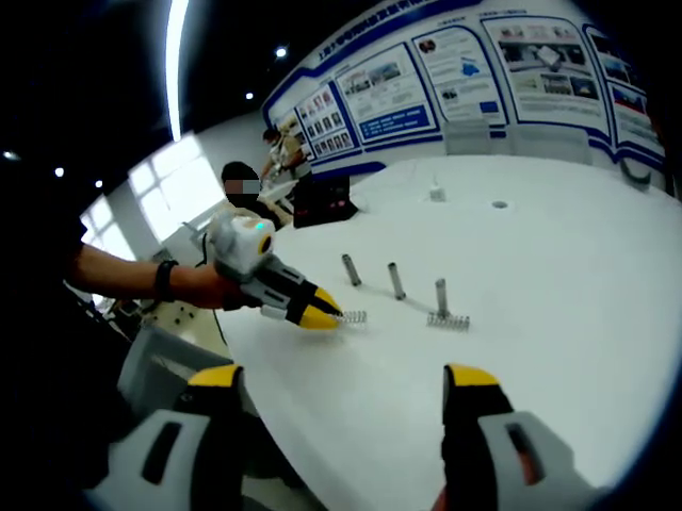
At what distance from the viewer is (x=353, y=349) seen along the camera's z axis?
26.8 centimetres

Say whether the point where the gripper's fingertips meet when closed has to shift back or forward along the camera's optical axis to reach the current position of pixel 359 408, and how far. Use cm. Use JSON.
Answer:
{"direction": "forward", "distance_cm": 7.1}

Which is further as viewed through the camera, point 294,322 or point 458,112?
point 458,112

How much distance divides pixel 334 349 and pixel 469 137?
1993 mm

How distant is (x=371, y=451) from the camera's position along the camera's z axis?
15.1 centimetres

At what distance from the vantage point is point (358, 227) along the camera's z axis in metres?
0.576

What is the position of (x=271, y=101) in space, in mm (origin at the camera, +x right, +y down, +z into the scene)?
(-1402, -3112, 3296)

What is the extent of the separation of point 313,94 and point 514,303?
3.542 meters

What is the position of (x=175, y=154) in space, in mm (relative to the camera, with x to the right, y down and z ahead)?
(-3187, -2058, 2946)

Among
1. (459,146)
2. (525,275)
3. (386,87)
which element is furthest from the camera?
(386,87)

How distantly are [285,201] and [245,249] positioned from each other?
206.4 cm

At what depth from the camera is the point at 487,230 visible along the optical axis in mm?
361

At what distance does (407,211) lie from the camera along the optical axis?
0.551 meters

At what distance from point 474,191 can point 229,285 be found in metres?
0.613

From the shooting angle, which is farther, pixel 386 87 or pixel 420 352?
pixel 386 87

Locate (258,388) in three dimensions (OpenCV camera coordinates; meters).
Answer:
(-0.118, 0.170, 0.257)

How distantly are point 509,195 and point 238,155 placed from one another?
180.25 inches

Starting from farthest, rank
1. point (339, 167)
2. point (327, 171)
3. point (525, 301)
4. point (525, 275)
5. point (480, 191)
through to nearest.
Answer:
point (327, 171)
point (339, 167)
point (480, 191)
point (525, 275)
point (525, 301)

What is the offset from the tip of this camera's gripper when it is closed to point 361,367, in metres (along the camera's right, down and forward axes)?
(0.016, 0.059, 0.114)

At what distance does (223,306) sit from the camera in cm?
27.2

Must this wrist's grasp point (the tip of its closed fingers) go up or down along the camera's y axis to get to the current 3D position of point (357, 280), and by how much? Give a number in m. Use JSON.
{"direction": "up", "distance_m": 0.034}

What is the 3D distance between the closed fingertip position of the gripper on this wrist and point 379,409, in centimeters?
11.0

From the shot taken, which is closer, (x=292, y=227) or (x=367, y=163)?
(x=292, y=227)

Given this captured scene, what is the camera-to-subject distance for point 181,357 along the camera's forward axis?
0.820 ft

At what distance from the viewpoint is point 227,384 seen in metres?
0.076

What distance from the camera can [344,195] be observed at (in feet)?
2.128

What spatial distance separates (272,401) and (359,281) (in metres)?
0.233
